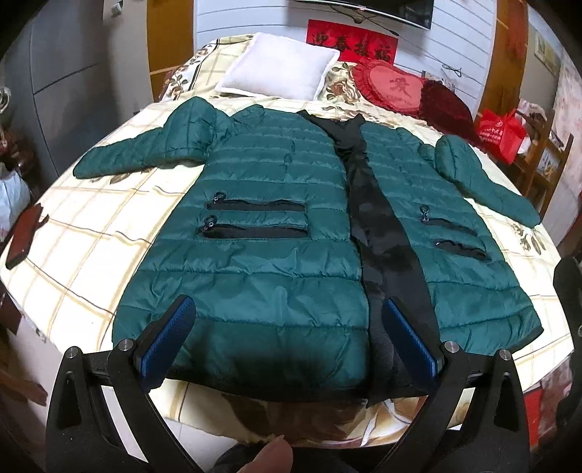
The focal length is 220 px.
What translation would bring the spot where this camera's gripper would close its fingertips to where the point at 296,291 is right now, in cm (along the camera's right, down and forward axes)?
(0.7, 0.6, 4.5)

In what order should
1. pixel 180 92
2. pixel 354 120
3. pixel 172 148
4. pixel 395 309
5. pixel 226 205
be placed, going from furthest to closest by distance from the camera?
pixel 180 92
pixel 354 120
pixel 172 148
pixel 226 205
pixel 395 309

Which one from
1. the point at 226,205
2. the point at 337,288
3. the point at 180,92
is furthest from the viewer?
the point at 180,92

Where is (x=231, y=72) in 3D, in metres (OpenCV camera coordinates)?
(-0.229, -0.676, 0.702)

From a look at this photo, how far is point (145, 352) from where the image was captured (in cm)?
6.2

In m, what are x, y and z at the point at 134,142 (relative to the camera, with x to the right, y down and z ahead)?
(-0.326, -0.206, 0.361)

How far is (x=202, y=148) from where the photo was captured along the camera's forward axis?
34.7cm

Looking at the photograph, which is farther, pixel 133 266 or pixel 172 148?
pixel 172 148

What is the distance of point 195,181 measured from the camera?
31.5 cm

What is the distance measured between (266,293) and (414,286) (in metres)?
0.133

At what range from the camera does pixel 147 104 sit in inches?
43.36

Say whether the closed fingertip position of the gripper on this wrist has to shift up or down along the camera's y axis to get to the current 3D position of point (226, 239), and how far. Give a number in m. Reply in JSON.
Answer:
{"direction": "up", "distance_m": 0.035}

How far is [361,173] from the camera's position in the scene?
0.314m

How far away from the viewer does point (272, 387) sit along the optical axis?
127 mm

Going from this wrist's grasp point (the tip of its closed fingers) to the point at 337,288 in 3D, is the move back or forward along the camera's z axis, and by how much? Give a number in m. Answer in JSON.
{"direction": "forward", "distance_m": 0.046}

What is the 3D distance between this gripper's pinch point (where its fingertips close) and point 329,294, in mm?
55

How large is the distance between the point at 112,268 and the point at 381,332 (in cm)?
27.8

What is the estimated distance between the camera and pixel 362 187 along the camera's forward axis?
0.938 feet

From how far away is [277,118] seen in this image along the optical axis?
0.452 m

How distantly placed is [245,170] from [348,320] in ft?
0.783

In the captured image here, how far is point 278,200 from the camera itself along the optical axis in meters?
0.259

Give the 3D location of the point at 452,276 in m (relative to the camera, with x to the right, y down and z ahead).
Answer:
(0.174, 0.038, 0.190)

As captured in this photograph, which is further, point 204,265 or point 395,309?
point 204,265

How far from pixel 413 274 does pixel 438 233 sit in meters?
0.111

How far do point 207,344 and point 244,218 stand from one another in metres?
0.139

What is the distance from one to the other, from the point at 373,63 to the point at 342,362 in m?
1.318

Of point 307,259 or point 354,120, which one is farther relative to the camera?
point 354,120
